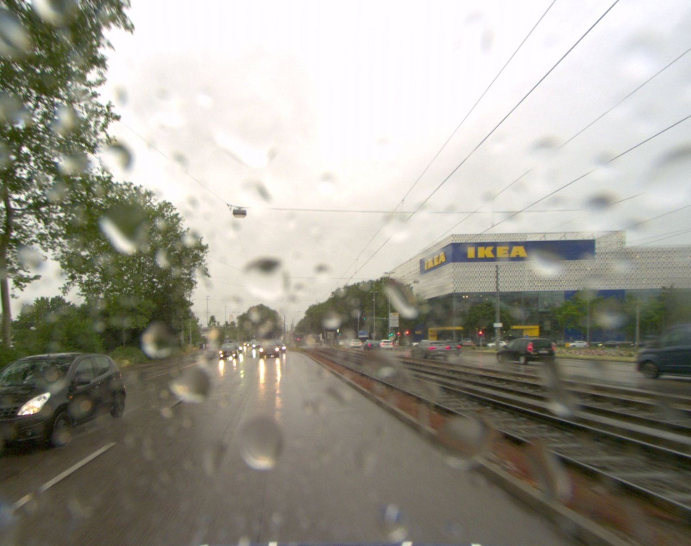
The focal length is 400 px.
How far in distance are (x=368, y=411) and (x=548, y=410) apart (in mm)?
4032

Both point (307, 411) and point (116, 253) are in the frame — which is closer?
point (307, 411)

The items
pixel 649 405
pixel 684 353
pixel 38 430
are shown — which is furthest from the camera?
pixel 684 353

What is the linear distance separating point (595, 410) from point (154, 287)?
3235 cm

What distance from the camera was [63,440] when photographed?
523cm

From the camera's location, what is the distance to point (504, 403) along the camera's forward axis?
34.7 ft

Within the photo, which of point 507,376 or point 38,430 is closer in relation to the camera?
point 38,430

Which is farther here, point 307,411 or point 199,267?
point 199,267

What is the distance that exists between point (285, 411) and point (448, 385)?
7615 millimetres

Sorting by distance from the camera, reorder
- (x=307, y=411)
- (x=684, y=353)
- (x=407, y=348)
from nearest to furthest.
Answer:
(x=307, y=411) → (x=684, y=353) → (x=407, y=348)

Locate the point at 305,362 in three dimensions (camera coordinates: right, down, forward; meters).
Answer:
(-2.56, 5.43, 23.65)

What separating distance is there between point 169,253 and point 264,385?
22290 millimetres

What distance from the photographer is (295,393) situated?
1097 centimetres

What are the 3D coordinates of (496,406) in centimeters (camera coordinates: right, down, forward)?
(354, 327, 1001)

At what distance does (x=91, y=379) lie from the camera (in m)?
7.33

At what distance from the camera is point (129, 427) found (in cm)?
692

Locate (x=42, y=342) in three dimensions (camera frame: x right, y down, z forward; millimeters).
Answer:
(-13983, 3006, 15874)

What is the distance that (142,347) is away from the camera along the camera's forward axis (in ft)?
103

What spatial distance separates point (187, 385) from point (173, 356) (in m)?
25.4

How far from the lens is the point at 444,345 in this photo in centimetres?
2974

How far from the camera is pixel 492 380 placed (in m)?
16.2

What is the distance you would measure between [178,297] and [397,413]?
1207 inches

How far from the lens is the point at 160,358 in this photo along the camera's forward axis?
32.4 meters
